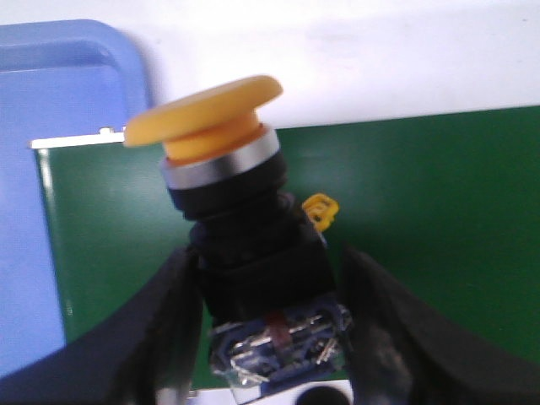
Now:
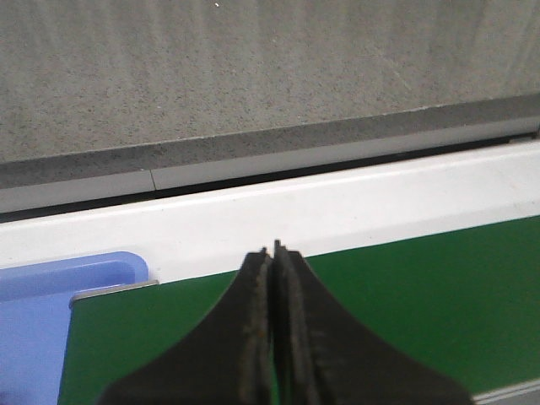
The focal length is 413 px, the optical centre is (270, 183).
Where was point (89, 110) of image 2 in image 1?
out of view
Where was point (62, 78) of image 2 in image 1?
out of view
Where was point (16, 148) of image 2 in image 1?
out of view
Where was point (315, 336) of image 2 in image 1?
on the gripper
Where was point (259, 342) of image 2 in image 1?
on the gripper
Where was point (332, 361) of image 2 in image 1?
on the gripper
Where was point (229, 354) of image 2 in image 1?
on the gripper
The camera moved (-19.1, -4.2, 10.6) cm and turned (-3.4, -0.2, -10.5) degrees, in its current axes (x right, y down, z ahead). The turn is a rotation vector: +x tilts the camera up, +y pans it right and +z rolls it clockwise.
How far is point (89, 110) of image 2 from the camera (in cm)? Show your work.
Match in image 1: out of view, so can't triangulate
Depth: about 49.7 cm
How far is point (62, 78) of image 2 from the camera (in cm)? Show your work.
Match in image 1: out of view, so can't triangulate
Depth: about 49.5 cm
